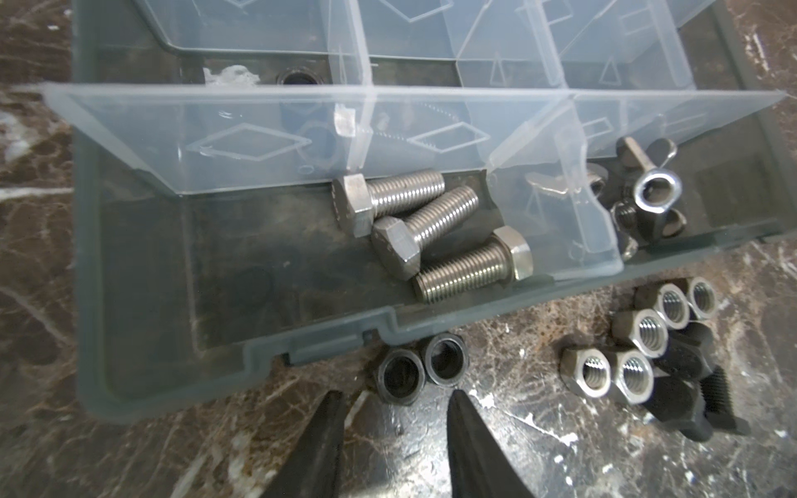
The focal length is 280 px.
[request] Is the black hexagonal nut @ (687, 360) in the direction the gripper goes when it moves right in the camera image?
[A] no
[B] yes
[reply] [B] yes
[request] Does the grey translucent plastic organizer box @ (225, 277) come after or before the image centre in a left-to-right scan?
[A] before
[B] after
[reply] [A] before
